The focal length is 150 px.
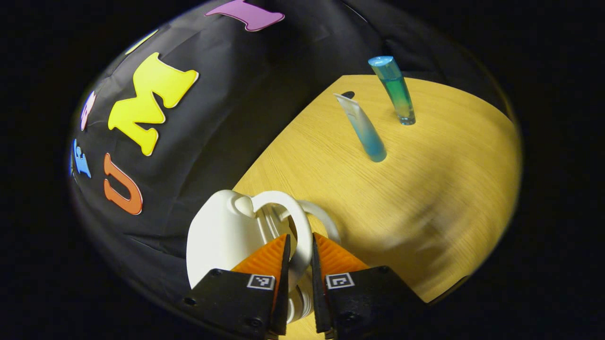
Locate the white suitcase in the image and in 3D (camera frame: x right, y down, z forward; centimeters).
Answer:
(222, 235), at (-8.0, 7.2, 12.6)

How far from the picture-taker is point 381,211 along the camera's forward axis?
17.8 centimetres

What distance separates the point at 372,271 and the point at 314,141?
1.028 ft

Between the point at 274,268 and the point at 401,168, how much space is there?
0.691ft

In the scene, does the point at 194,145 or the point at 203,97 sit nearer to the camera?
the point at 203,97

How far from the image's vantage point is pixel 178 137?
359mm

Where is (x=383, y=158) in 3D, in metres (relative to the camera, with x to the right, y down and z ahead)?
(0.126, -0.025, 0.210)

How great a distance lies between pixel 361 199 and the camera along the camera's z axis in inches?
8.08

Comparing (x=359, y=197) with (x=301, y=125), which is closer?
(x=359, y=197)

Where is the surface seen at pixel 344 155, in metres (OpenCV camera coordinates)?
(0.077, -0.036, 0.266)

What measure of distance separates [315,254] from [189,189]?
23.05 inches

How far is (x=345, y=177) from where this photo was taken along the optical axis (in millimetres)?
242

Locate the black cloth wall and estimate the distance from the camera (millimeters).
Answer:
[227, 118], 413 millimeters

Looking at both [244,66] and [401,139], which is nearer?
[401,139]

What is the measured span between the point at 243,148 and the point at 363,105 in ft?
1.352

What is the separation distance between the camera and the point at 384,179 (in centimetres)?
19.7

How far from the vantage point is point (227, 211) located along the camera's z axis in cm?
14.8

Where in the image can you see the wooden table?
(378,198)

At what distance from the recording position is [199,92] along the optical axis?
0.319m

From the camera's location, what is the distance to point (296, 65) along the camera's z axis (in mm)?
404
